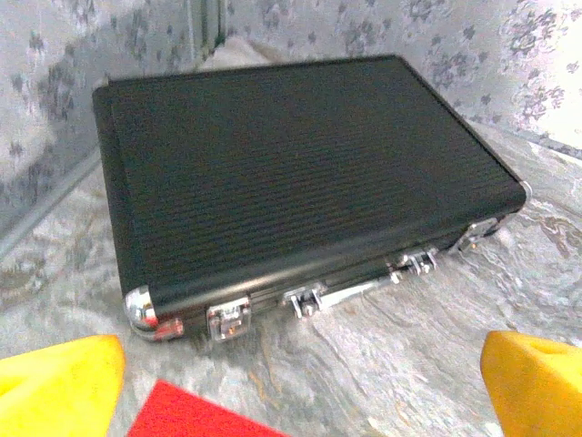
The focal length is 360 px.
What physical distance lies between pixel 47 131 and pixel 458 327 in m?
0.38

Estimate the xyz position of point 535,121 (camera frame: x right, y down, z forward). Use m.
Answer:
(0.293, -0.119, 0.431)

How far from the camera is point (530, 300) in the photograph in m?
0.30

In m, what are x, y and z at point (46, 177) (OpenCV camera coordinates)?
(-0.231, -0.039, 0.328)

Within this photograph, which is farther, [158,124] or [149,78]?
[149,78]

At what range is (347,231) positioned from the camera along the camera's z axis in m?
0.23

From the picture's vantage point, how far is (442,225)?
0.808ft

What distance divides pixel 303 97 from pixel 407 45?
0.660 ft

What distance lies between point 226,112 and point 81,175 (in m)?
0.18

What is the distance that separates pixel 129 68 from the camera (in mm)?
384

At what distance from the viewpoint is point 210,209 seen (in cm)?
21.9

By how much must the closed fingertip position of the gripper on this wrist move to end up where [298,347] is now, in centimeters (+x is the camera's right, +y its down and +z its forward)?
(0.1, 5.5, 15.6)

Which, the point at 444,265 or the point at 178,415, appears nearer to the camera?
the point at 178,415

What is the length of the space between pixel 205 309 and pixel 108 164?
0.375 ft

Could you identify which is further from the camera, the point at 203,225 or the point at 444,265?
the point at 444,265

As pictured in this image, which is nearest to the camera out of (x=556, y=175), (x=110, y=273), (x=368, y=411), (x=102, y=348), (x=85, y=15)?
(x=102, y=348)

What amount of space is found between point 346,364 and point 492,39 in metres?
0.37

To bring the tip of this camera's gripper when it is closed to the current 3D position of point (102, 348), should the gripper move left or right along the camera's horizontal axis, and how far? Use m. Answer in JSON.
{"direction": "left", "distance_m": 0.048}

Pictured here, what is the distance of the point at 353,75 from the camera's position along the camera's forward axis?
13.10 inches

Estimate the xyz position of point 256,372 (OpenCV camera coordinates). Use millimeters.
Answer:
(-26, 102, 236)

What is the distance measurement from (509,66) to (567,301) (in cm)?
26.0

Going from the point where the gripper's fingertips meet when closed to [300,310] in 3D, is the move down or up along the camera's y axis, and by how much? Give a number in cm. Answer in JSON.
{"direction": "down", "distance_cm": 2.3}

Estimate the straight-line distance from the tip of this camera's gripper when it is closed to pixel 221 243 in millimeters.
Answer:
124

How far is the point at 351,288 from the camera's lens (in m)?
0.27

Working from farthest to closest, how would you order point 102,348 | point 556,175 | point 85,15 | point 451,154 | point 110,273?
point 556,175
point 85,15
point 451,154
point 110,273
point 102,348

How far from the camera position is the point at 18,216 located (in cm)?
31.3

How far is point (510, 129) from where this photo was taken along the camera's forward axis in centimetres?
44.9
